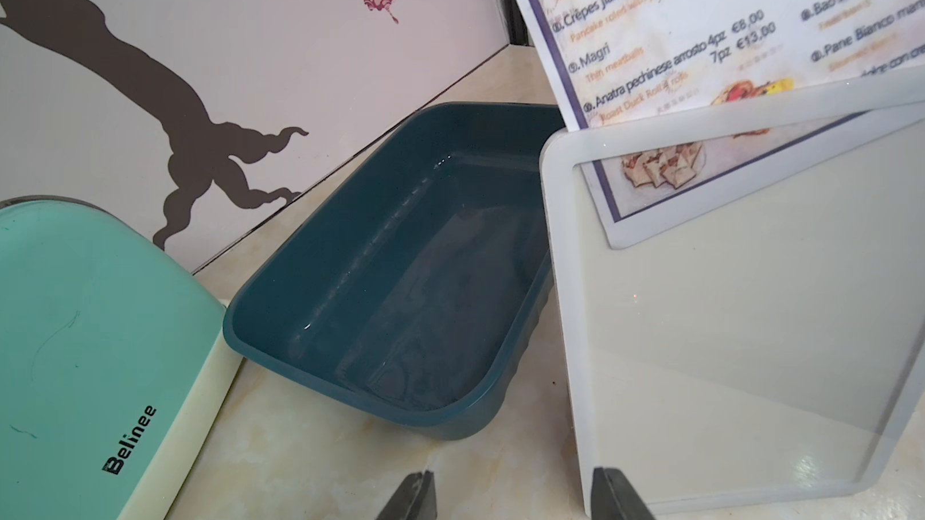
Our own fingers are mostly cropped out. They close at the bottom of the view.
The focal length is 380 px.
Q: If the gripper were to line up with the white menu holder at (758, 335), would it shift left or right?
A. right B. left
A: A. right
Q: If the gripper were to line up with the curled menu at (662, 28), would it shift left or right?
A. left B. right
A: B. right
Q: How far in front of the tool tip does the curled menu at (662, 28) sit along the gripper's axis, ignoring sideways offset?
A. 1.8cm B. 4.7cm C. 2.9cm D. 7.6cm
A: D. 7.6cm
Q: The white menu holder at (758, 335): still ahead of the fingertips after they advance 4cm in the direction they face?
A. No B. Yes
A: B. Yes
